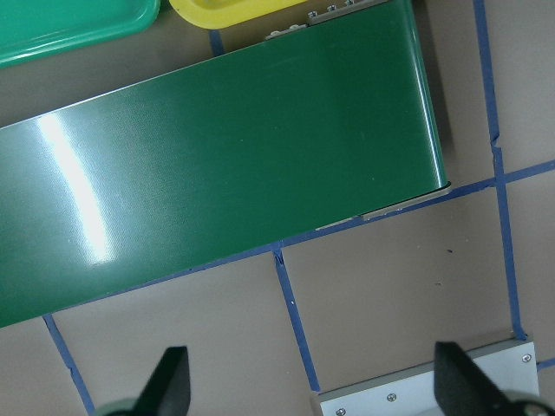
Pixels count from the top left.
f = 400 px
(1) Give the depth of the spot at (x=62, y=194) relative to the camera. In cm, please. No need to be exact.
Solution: 31 centimeters
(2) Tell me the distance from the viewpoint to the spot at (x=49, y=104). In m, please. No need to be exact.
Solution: 0.36 meters
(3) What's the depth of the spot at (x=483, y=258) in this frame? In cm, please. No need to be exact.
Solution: 43 centimeters
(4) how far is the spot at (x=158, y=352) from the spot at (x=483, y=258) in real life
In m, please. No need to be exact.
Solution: 0.36 meters
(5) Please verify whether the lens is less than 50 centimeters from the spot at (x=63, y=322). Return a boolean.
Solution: true
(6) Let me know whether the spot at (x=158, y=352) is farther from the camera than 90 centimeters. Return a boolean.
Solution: false
